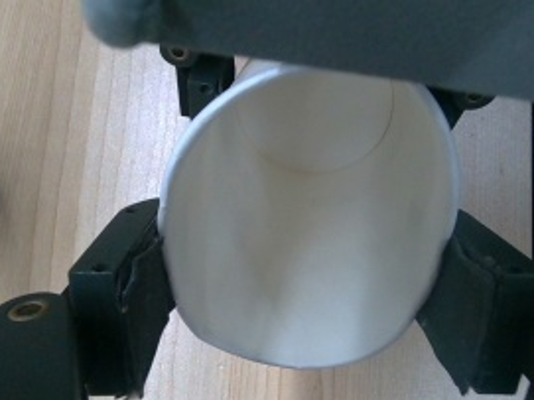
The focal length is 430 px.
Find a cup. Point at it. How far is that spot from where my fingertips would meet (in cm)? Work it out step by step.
Where the fingertips would meet: at (300, 244), depth ≈ 11.2 cm
Cup: at (310, 192), depth ≈ 13.3 cm
Forward = object depth - fingertip depth = 13.3 - 11.2 = 2.1 cm
Right of the fingertips ≈ 0.5 cm
Down from the fingertips ≈ -1.6 cm
Distance = √(forward² + right² + down²) = √(2.1² + 0.5² + (-1.6)²) = 2.7 cm
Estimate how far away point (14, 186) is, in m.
0.210
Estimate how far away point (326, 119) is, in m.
0.118
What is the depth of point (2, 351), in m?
0.063
